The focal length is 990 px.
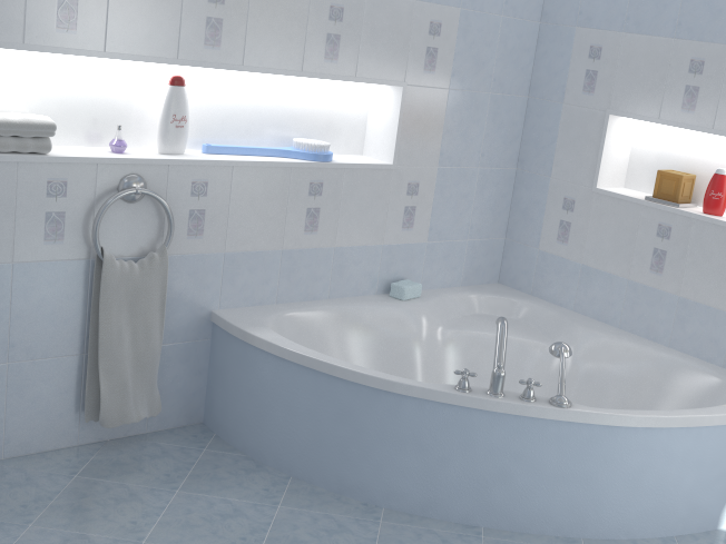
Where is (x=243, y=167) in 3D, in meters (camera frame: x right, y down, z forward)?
(-0.43, -0.38, 3.61)

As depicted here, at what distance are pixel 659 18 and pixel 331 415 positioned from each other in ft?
6.78

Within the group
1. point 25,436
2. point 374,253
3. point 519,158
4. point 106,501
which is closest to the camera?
point 106,501

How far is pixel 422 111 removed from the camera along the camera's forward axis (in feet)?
13.4

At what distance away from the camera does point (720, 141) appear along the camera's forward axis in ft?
12.9

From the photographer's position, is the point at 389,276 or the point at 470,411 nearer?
the point at 470,411

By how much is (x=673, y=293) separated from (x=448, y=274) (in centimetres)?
101

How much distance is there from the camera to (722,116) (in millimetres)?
3700

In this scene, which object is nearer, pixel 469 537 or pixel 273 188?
pixel 469 537

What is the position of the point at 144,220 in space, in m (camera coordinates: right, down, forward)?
(-0.74, -0.17, 3.42)

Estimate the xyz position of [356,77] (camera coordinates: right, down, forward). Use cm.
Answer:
(-2, -75, 381)

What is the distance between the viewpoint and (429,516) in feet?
10.7

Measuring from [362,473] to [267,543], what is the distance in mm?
440

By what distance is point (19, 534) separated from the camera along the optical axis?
9.52 ft

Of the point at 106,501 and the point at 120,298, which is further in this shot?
the point at 120,298

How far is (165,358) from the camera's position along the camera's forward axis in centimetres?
362

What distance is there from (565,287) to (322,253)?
1.15 metres

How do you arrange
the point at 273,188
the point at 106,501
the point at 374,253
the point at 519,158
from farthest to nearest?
the point at 519,158
the point at 374,253
the point at 273,188
the point at 106,501

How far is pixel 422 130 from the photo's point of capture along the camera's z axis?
410cm

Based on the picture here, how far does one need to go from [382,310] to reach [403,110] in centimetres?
82

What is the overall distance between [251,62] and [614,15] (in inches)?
62.3

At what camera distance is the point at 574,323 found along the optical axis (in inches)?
163

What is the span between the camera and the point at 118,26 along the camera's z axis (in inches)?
125
